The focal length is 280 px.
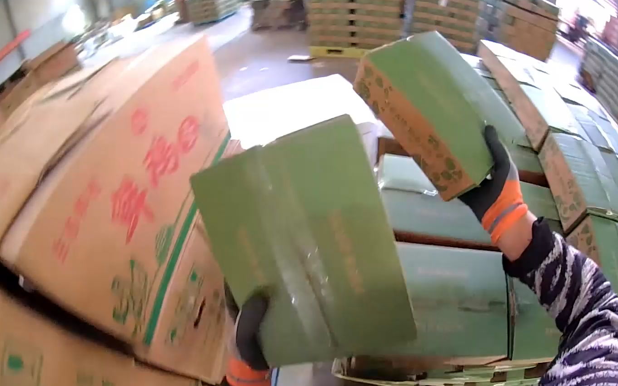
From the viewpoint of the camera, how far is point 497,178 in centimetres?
32.8

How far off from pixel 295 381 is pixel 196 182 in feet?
4.201

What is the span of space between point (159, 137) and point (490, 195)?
1.766 ft

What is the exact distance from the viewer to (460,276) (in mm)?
398

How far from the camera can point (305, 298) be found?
274mm

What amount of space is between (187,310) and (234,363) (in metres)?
0.290

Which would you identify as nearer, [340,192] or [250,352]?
[340,192]

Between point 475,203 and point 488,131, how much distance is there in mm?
113

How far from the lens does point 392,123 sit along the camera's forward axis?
416mm

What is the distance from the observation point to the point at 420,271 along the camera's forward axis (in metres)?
0.403

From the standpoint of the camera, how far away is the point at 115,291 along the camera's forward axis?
0.317 metres

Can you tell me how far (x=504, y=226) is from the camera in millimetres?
295

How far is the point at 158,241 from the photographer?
43.7 cm

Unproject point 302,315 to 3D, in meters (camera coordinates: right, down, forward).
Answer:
(-0.008, 0.130, 0.277)

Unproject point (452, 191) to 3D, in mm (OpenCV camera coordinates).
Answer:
(213, -4, 377)

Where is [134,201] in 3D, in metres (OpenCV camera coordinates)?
(-0.271, 0.010, 0.374)

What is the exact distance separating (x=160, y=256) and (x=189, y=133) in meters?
0.256

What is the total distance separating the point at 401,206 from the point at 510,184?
0.226m

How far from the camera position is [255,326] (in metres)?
0.289
